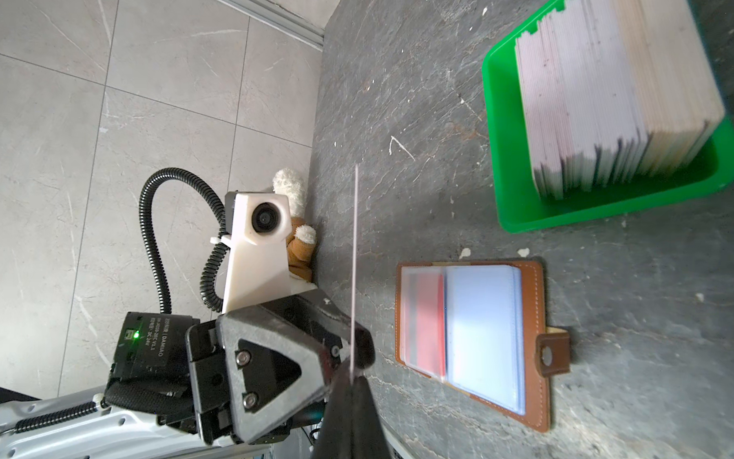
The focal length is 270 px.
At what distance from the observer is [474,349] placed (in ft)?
0.741

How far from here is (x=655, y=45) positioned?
4.91 inches

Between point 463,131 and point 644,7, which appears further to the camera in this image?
point 463,131

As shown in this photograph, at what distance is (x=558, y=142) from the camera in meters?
0.152

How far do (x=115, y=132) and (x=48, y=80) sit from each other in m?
0.129

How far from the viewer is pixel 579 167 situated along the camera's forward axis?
15.4 cm

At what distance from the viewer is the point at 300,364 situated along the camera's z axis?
12.2 cm

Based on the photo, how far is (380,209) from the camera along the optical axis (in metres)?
0.384

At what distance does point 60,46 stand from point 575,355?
35.59 inches

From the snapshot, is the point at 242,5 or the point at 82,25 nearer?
the point at 82,25

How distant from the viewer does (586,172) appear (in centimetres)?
15.5

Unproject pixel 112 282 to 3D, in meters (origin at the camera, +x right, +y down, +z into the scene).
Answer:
(-0.531, 0.102, 0.539)

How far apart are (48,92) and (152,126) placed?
0.169 meters

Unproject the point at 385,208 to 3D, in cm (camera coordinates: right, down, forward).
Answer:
(2.3, -2.7, 37.5)

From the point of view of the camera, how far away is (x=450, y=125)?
0.292 meters

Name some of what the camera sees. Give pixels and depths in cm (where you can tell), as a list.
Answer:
- red card [426,321]: 27.0 cm
- card holder [532,325]: 19.4 cm
- green tray [610,200]

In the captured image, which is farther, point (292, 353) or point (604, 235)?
point (604, 235)

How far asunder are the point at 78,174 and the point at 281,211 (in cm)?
62.1
